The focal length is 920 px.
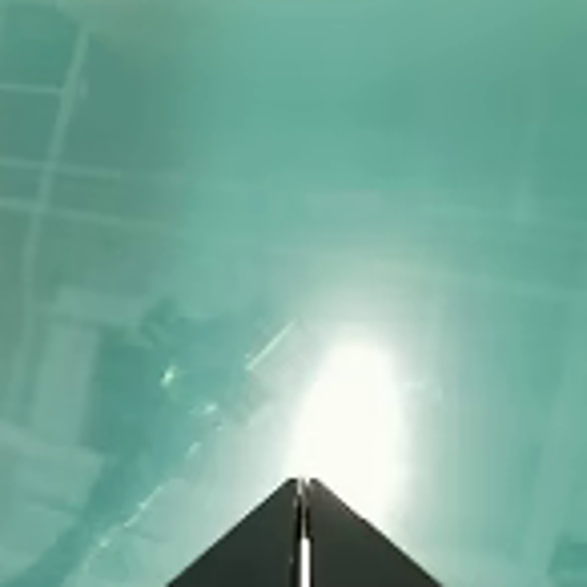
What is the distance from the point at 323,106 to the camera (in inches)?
15.26

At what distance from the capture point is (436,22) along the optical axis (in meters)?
0.38

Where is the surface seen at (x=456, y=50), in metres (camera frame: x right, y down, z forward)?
(0.064, -0.096, 0.376)

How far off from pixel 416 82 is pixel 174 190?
10.9 cm

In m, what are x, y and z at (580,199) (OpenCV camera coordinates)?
(0.107, -0.035, 0.354)

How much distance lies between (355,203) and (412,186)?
0.02 meters

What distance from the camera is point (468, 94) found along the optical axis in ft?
1.22

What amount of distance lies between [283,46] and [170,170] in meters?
0.07

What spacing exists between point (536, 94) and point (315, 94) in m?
0.09

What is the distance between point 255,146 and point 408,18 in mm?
80

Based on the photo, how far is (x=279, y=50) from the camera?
0.40m

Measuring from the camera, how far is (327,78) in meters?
0.39

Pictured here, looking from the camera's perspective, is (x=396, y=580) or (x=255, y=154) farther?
(x=255, y=154)

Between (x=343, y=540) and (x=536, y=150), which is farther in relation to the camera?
(x=536, y=150)

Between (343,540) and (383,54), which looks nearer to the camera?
(343,540)

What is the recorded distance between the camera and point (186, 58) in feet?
1.34

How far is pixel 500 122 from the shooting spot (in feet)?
1.20

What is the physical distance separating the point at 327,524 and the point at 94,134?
12.17 inches

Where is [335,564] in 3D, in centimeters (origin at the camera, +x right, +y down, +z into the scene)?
(0.6, 3.8, 12.6)

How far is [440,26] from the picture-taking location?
38.0 cm

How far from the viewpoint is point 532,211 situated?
35.8 centimetres
